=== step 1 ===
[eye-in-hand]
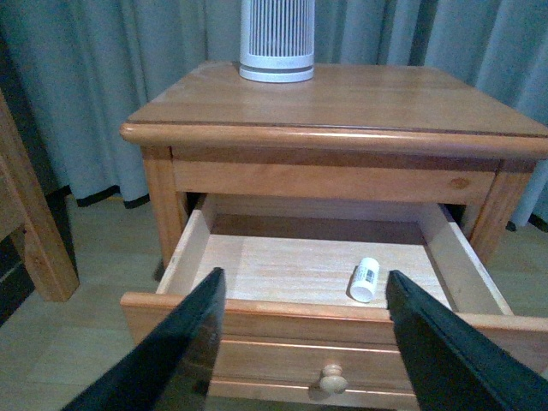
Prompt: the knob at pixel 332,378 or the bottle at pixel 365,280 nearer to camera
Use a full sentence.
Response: Comparing the knob at pixel 332,378 with the bottle at pixel 365,280, the nearer to the camera is the knob.

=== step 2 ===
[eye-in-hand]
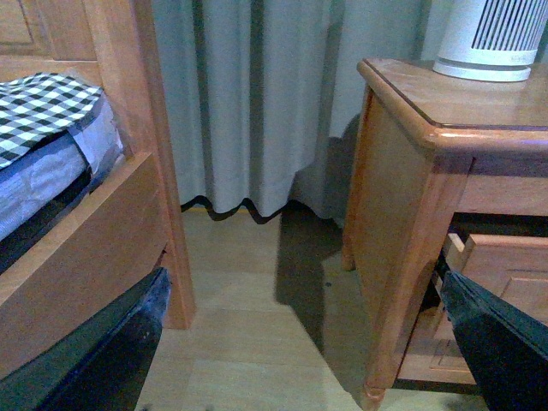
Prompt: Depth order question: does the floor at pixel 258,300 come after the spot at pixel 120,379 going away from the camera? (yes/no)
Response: yes

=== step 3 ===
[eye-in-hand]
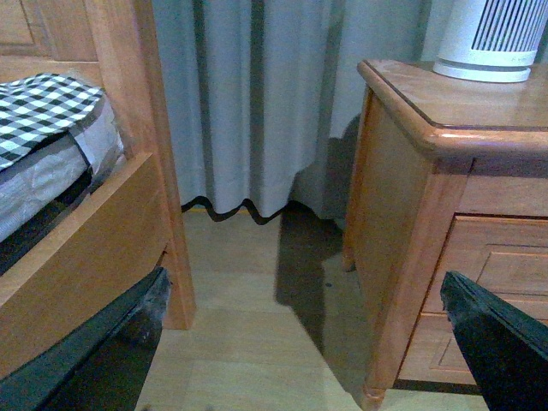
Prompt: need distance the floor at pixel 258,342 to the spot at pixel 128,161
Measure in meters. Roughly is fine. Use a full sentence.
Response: The real-world distance between the floor at pixel 258,342 and the spot at pixel 128,161 is approximately 0.42 m.

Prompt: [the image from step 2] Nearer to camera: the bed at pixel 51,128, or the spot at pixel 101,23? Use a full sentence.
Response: Of the bed at pixel 51,128 and the spot at pixel 101,23, the one in front from the camera's view is the bed at pixel 51,128.

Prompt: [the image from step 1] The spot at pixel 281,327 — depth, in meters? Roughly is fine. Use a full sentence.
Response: Seen from the camera, the spot at pixel 281,327 lies at a depth of 0.29 m.

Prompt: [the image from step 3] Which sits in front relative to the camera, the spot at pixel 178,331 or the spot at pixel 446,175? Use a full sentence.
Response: Weighing the spot at pixel 178,331 against the spot at pixel 446,175 for camera distance, the nearer is the spot at pixel 446,175.

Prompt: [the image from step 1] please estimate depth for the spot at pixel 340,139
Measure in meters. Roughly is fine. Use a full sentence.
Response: From where the picture was taken, the spot at pixel 340,139 is about 0.36 m away.

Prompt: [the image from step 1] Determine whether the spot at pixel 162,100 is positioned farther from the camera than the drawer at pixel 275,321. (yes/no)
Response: yes

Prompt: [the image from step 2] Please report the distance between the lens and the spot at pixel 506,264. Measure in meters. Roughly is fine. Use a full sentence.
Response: From the look of it, the spot at pixel 506,264 is 0.37 m from the camera.

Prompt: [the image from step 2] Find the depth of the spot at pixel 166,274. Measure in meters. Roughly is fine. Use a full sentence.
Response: Looking through the camera, the spot at pixel 166,274 is about 0.10 m away.

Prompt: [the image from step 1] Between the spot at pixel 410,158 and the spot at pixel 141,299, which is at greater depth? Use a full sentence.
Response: Measured from the camera, the farther of the spot at pixel 410,158 and the spot at pixel 141,299 is the spot at pixel 410,158.

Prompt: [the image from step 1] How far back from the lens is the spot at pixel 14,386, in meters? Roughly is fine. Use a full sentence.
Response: The depth of the spot at pixel 14,386 is 0.61 m.

